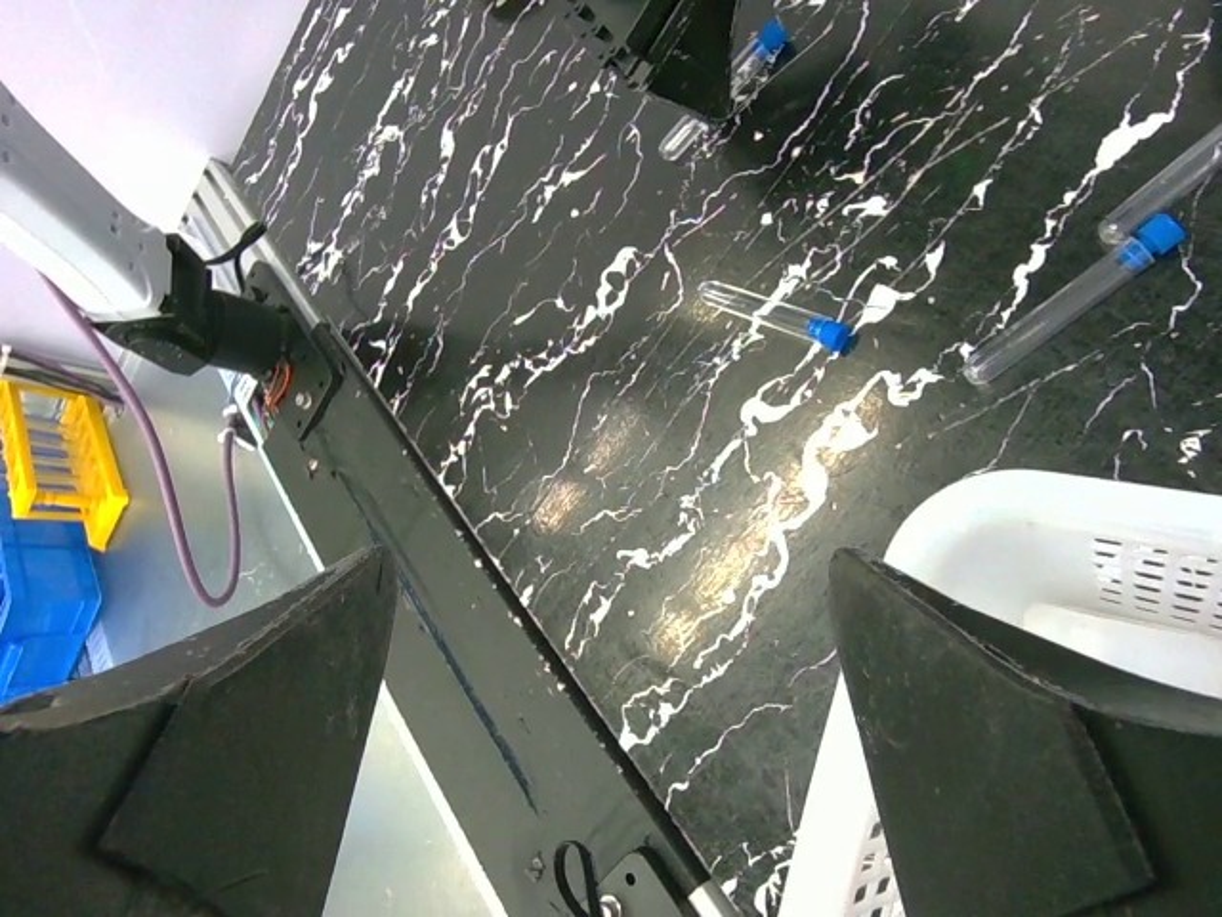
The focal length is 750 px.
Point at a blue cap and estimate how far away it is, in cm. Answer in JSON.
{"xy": [829, 333], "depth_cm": 34.5}
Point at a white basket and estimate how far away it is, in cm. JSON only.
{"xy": [1104, 568], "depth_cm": 22.0}
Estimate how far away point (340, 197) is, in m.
0.64
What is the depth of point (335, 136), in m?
0.66
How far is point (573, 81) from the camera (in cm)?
48.6
